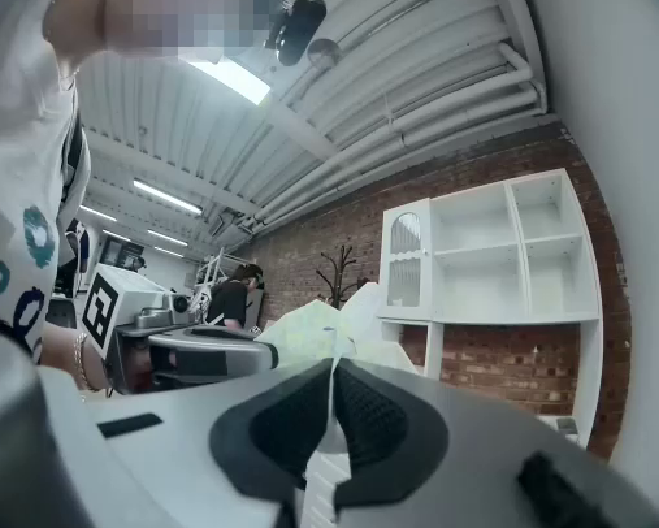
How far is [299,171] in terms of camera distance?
229.5 centimetres

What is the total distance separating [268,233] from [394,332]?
285.8cm

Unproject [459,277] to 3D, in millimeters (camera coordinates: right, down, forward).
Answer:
(719, 77, 965)

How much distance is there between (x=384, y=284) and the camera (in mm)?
1033

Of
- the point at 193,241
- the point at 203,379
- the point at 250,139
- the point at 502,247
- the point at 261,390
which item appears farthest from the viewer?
the point at 193,241

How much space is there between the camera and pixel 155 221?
11.329ft

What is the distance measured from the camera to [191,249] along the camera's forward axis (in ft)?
13.097

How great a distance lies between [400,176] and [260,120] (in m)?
1.477

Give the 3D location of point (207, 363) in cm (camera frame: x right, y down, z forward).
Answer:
(-9.1, 7.4, 12.4)

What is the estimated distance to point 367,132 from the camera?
1605mm

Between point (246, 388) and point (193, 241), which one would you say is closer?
point (246, 388)

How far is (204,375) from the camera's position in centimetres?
12.2

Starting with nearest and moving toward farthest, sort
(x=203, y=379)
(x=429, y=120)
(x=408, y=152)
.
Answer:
(x=203, y=379), (x=429, y=120), (x=408, y=152)

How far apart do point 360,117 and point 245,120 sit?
1161 millimetres

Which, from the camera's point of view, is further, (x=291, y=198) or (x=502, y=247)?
(x=291, y=198)

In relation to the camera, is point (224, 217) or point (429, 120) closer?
point (429, 120)

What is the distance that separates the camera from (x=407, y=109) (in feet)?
4.260

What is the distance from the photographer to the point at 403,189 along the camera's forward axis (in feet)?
4.983

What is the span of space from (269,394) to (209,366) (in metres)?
0.094

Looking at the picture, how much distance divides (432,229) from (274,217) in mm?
2258

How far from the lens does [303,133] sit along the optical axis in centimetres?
158.7

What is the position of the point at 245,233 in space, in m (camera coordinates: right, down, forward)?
(-1.620, -0.582, 3.573)

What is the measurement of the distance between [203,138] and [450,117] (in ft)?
8.335
